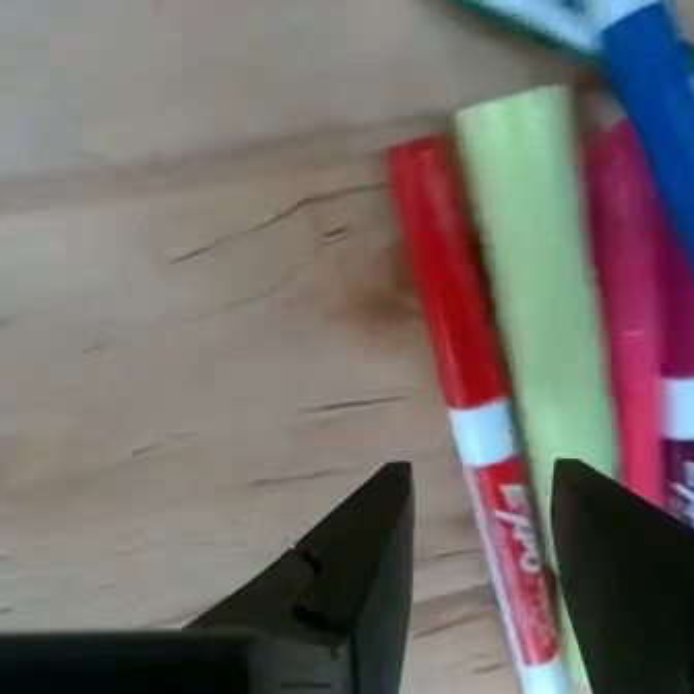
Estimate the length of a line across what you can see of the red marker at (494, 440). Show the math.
Actual size: about 1.2 cm
Edges: (457, 450), (517, 435)
Size in pixels = sqrt((517 - 457)^2 + (450 - 435)^2) = 62 px
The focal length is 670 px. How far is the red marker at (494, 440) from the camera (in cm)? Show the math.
Depth = focal length * actual size / size in pixels = 670 * 1.2 / 62 = 13.0 cm
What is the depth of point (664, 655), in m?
0.066
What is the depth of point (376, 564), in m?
0.071
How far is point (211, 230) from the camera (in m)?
0.112
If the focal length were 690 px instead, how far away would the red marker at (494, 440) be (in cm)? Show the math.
Depth = focal length * actual size / size in pixels = 690 * 1.2 / 62 = 13.4 cm
